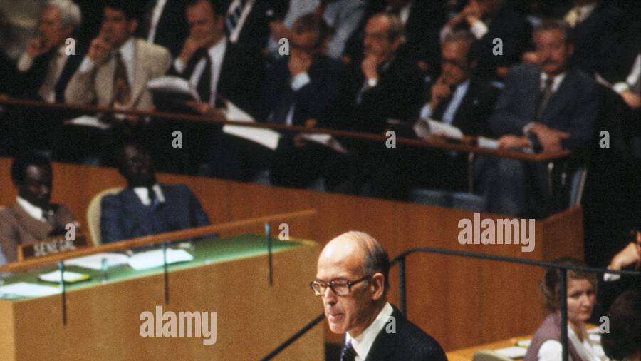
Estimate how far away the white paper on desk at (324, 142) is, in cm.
1631.2
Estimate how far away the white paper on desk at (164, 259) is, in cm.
1431.2
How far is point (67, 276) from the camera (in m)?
13.836
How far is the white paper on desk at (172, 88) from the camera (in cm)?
1723.4
